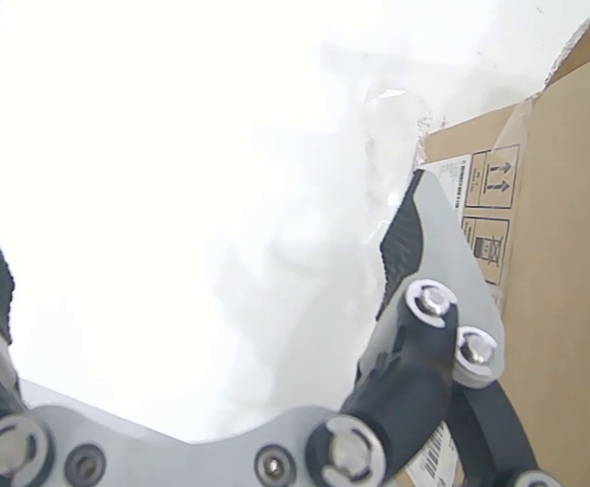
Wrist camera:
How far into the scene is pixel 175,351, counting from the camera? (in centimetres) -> About 38.8 centimetres from the camera.
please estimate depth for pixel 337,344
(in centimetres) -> 40.3 centimetres.
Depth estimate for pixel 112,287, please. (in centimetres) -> Somewhere near 37.7 centimetres.
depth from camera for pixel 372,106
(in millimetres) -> The camera is 390 millimetres from pixel 372,106.
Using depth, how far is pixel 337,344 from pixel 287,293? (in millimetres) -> approx 57 millimetres
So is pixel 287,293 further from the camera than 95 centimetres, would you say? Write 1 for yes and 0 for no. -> 0
